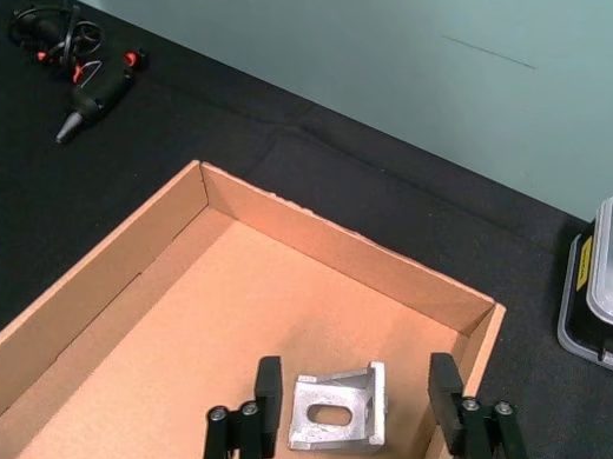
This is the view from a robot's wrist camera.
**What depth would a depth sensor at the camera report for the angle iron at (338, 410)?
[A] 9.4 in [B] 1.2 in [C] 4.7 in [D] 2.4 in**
[A]

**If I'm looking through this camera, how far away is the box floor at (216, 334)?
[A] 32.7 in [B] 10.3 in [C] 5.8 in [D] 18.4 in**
[B]

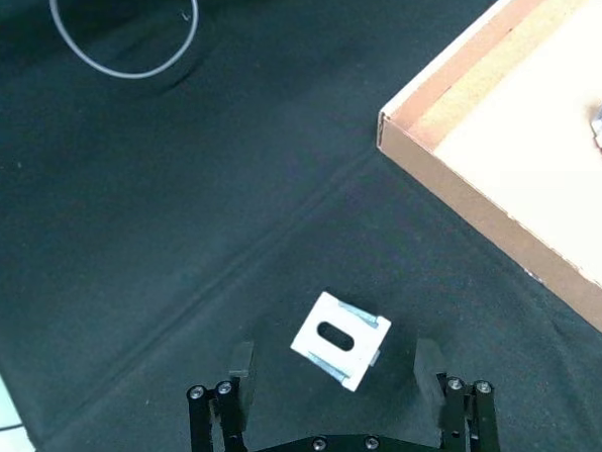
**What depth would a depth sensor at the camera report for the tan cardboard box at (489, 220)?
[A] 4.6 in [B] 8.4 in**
[B]

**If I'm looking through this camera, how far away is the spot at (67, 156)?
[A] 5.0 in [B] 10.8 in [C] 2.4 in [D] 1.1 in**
[B]

